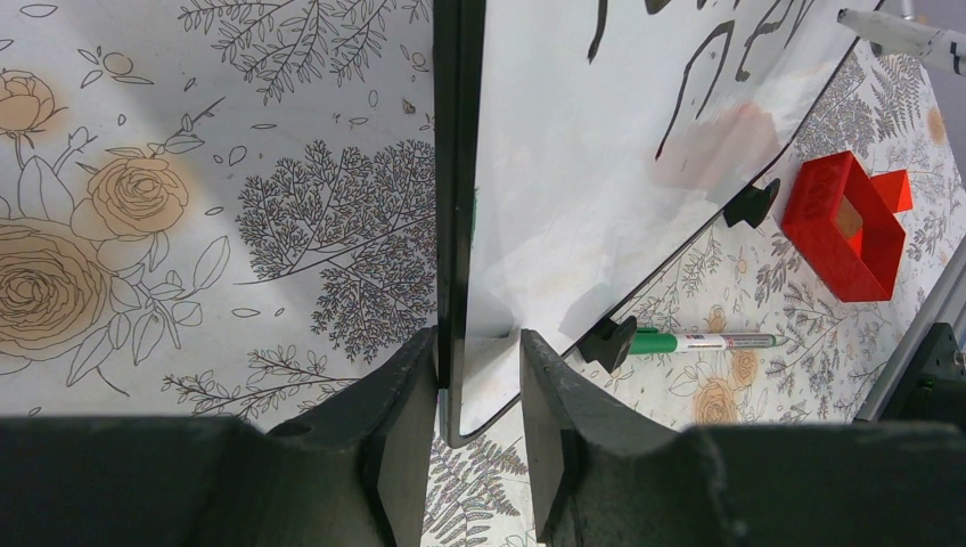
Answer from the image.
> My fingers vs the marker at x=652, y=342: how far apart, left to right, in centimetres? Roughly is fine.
It comes to 9 centimetres right.
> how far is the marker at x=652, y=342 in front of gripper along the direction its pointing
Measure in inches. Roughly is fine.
2 inches along the approach axis.
